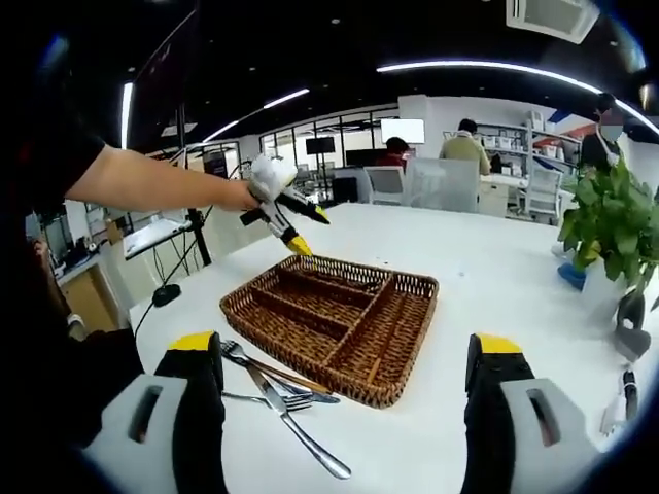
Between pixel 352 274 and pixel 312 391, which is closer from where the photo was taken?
pixel 312 391

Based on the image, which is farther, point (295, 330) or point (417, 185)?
point (417, 185)

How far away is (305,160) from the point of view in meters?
5.878

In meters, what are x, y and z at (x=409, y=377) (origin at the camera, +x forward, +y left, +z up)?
(0.255, -0.098, -0.197)

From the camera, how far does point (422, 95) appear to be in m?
4.194

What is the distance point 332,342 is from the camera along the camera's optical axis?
326 mm

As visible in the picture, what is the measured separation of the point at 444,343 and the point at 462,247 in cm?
41.2

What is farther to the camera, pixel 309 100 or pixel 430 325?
pixel 309 100

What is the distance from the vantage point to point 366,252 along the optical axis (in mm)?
648

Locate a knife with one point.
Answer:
[293, 427]

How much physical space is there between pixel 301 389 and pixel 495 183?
3.024 m

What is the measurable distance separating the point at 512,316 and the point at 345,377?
1.205ft

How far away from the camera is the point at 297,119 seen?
554.7 cm

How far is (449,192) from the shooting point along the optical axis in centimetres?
110.8

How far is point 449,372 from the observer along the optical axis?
0.814 ft

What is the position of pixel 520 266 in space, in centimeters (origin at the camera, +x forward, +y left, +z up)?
(47.7, -53.1, -7.8)

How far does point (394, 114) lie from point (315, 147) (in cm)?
245.4

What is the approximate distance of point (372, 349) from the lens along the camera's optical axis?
0.305 m
